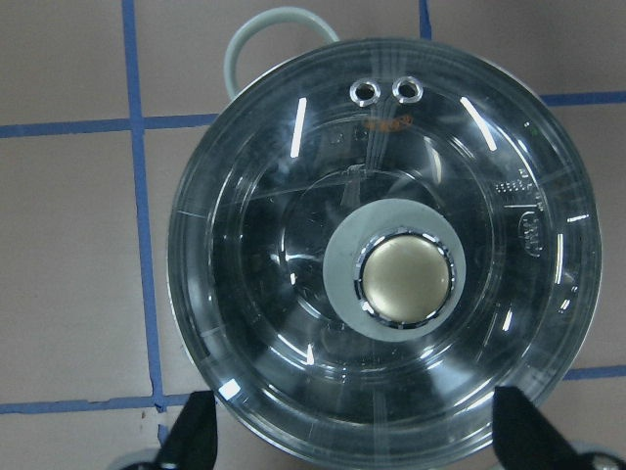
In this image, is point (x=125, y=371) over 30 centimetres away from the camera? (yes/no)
Yes.
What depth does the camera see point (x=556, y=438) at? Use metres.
0.113 metres.
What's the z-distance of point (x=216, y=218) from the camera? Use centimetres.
26.6 centimetres.
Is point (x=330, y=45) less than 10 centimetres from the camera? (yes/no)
No.
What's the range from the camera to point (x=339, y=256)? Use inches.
8.6 inches or so.
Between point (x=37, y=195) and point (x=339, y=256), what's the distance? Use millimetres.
roughly 301 millimetres
